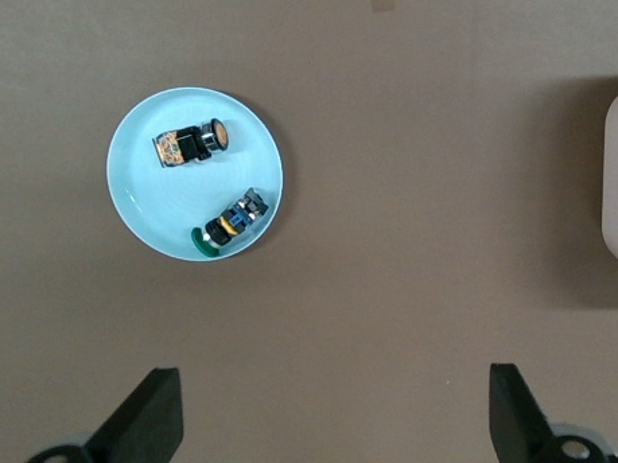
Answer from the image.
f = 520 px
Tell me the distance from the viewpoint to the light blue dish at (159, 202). The light blue dish at (159, 202) sits about 57.0 cm away.
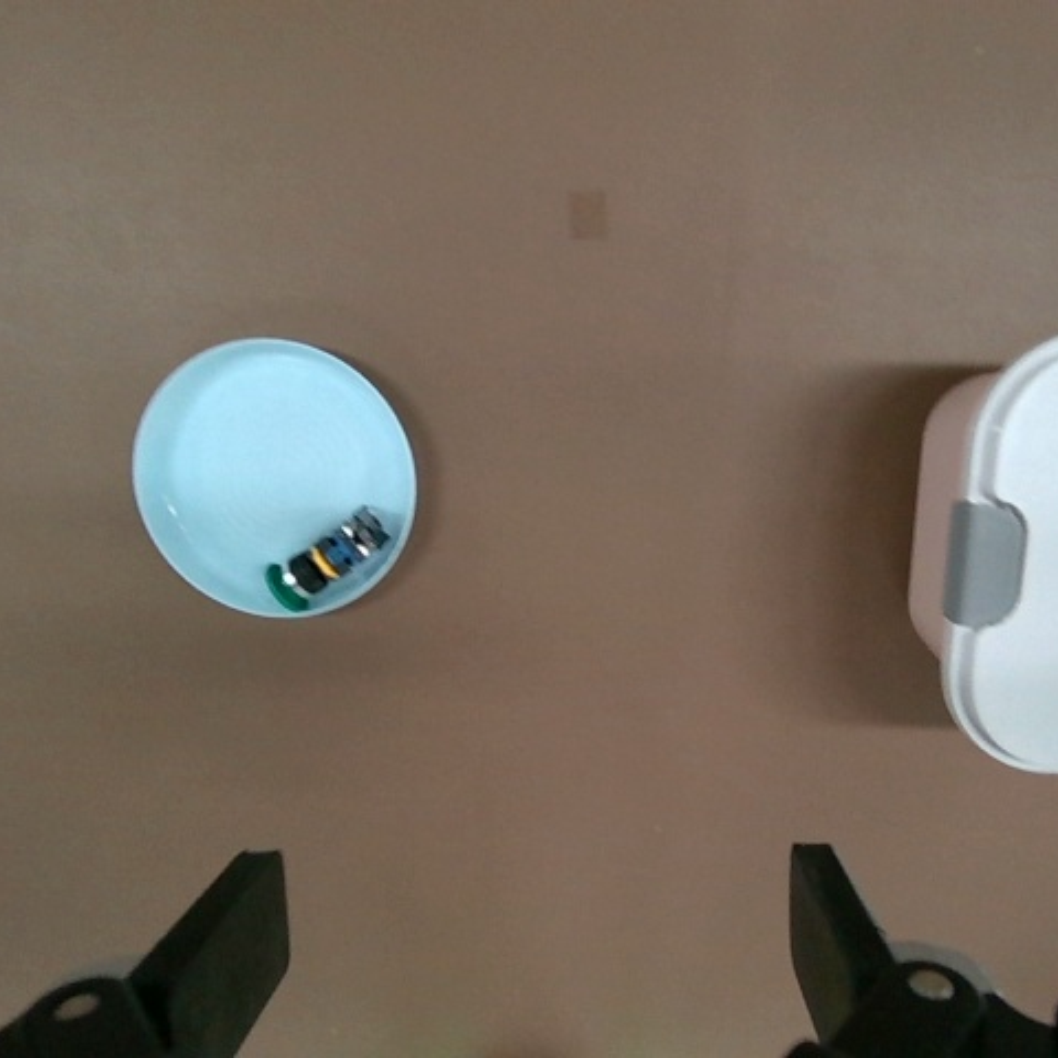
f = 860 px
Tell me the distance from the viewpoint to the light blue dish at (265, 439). The light blue dish at (265, 439) sits about 57.6 cm away.
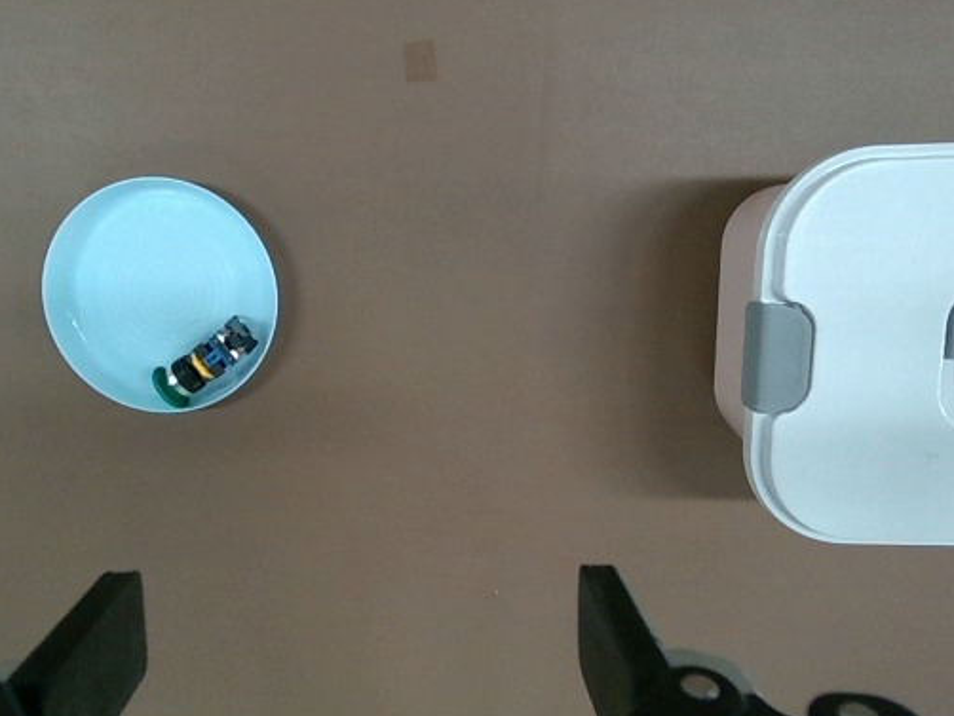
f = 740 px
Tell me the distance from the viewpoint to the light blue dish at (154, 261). The light blue dish at (154, 261) sits about 58.3 cm away.
